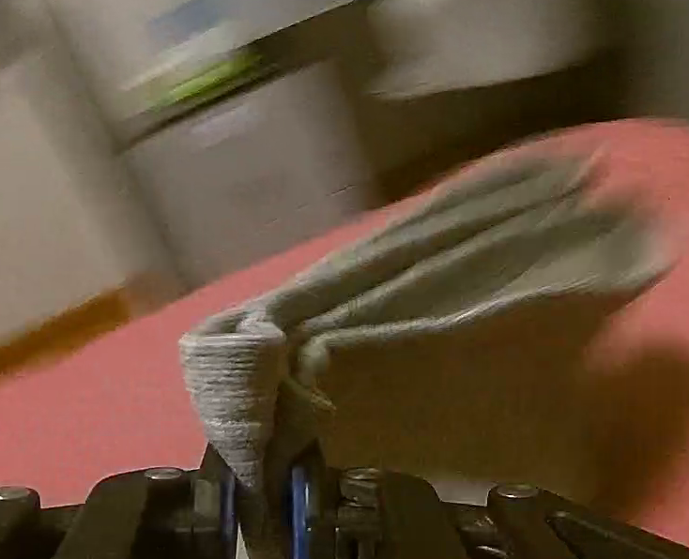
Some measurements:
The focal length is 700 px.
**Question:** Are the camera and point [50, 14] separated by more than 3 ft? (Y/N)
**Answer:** Y

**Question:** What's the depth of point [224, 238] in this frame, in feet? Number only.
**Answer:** 5

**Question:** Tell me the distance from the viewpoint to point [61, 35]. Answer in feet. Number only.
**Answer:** 5

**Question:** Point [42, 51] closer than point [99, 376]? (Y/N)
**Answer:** N

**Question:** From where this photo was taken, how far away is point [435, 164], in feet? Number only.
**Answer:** 6

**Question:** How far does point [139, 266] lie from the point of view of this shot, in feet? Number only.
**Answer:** 6

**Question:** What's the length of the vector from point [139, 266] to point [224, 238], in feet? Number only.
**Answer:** 1

